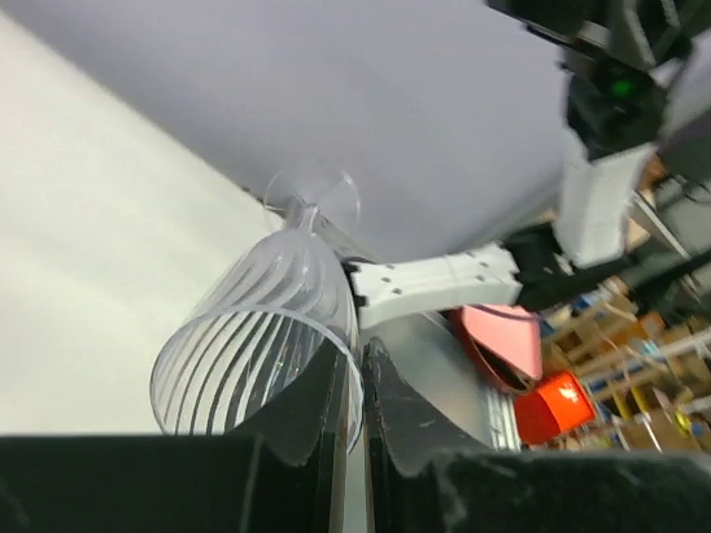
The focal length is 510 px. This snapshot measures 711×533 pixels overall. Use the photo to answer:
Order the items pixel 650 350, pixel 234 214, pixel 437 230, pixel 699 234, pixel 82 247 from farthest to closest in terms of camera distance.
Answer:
pixel 699 234 → pixel 650 350 → pixel 437 230 → pixel 234 214 → pixel 82 247

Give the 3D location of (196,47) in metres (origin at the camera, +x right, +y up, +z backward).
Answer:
(-0.227, 0.313, -0.729)

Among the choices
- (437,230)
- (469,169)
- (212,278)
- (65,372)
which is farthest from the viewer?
(437,230)

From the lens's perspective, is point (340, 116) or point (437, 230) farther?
point (437, 230)

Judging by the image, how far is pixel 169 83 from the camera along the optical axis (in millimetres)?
767

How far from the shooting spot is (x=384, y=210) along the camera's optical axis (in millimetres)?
895

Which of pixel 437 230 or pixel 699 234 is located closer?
pixel 437 230

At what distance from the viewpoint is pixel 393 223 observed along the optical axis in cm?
91.2

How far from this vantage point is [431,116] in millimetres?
767

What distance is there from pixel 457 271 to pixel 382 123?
30.5 cm

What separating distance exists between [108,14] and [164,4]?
0.280 ft

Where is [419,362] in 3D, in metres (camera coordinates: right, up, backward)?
(0.111, -0.166, -0.874)

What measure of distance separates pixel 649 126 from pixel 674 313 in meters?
4.468

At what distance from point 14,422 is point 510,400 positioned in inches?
34.04

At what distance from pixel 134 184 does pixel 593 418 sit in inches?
101.46

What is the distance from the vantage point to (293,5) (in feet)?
2.236

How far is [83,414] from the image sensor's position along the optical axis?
17.76 inches

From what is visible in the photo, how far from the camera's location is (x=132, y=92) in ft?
2.526

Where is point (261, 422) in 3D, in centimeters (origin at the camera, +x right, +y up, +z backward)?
(-1.6, -2.6, -8.3)

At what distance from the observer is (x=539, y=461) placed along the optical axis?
0.032m

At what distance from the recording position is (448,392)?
88.4 centimetres

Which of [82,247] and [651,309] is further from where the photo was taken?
[651,309]

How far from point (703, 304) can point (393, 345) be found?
164.03 inches
